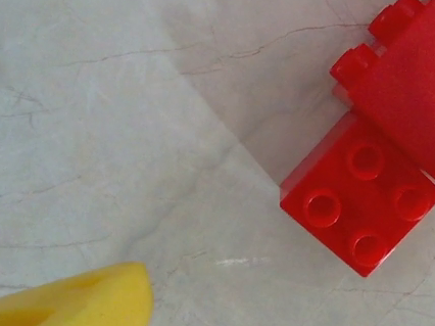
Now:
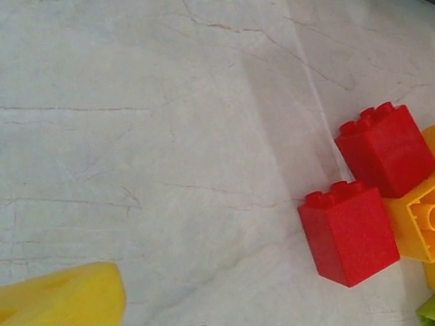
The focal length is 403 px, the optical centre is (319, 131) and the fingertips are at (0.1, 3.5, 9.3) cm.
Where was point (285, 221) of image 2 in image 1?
[290, 72]
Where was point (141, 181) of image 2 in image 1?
[30, 71]
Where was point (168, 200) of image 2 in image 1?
[83, 89]
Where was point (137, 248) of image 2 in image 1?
[67, 169]
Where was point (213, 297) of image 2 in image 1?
[206, 213]
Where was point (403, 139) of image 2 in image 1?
out of view
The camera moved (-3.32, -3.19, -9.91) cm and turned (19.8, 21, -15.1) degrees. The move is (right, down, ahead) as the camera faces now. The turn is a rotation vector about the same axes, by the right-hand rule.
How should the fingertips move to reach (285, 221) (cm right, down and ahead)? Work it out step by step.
Match in image 1: (290, 72)
Lens distortion: small
Corrected for the turn = (290, 72) rotated by (-19.8, -21, 15.1) degrees = (129, 186)
Parallax in x = 129 - 285 = -156 px
Pixels from centre = 129 - 319 = -190 px
Depth = (focal length * move right - pixels from centre * move ahead) / parallax = (403 * (-3.32) - (-190) * (-9.91)) / (-156) = (-1337.96 - 1882.9) / (-156) = -3220.86 / (-156) = 20.6 cm
Right of the camera = (x - centre x) * depth / focal length = (285 - 319) * 20.6 / 403 = -1.7 cm
Down from the camera = (y - centre y) * depth / focal length = (221 - 131) * 20.6 / 403 = 4.6 cm
From the fingertips = (right, down, depth) - fingertips = (-1.7, 4.6, 20.6) - (0.1, 3.5, 9.3) = (-1.8, 1.1, 11.3) cm
Between the fingers? no
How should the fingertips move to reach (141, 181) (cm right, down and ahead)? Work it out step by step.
Match in image 1: (30, 71)
Lens distortion: small
Corrected for the turn = (30, 71) rotated by (-19.8, -21, 15.1) degrees = (-250, 87)
Parallax in x = -250 - 141 = -391 px
Pixels from centre = -250 - 319 = -569 px
Depth = (focal length * move right - pixels from centre * move ahead) / parallax = (403 * (-3.32) - (-569) * (-9.91)) / (-391) = (-1337.96 - 5638.79) / (-391) = -6976.75 / (-391) = 17.8 cm
Right of the camera = (x - centre x) * depth / focal length = (141 - 319) * 17.8 / 403 = -7.9 cm
Down from the camera = (y - centre y) * depth / focal length = (181 - 131) * 17.8 / 403 = 2.2 cm
From the fingertips = (right, down, depth) - fingertips = (-7.9, 2.2, 17.8) - (0.1, 3.5, 9.3) = (-8.0, -1.3, 8.5) cm
Between the fingers? no
